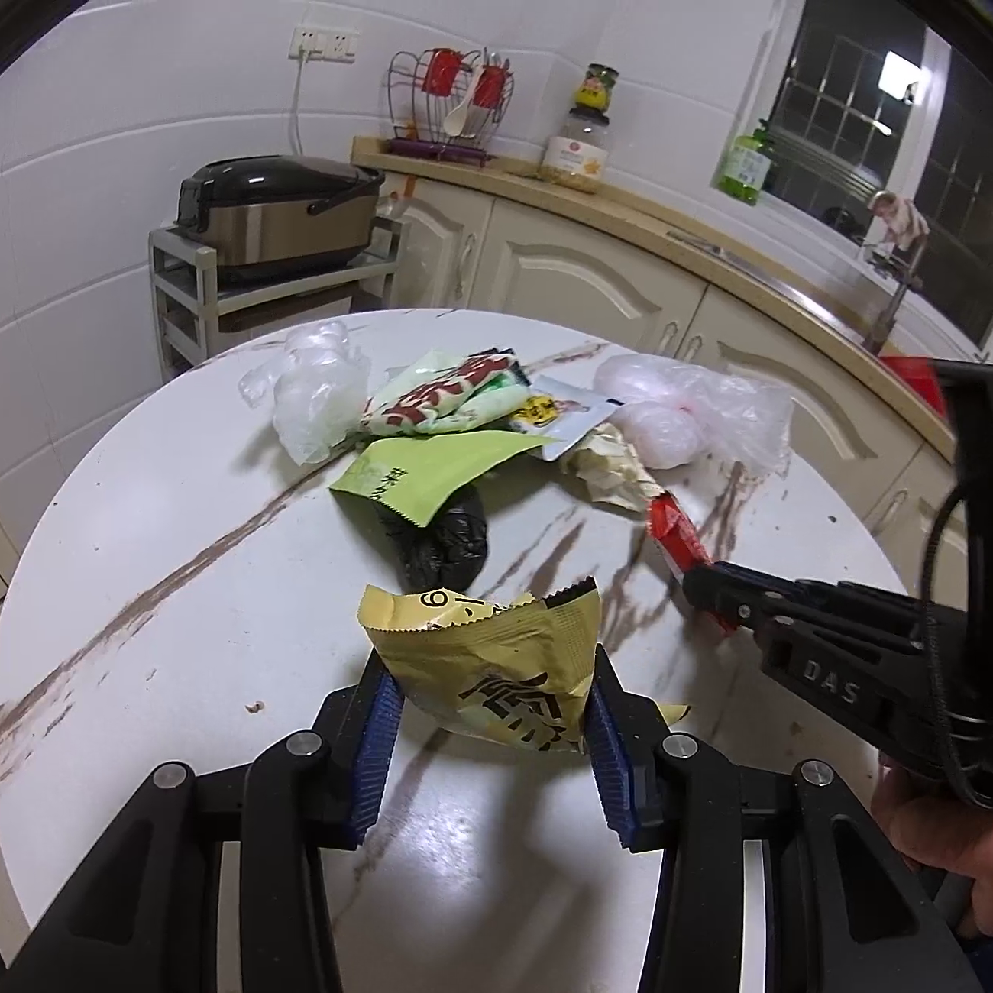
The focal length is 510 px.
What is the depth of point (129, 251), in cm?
67.6
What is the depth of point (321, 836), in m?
0.067
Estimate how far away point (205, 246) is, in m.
0.689
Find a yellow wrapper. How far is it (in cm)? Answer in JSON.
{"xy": [496, 674], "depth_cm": 10.1}
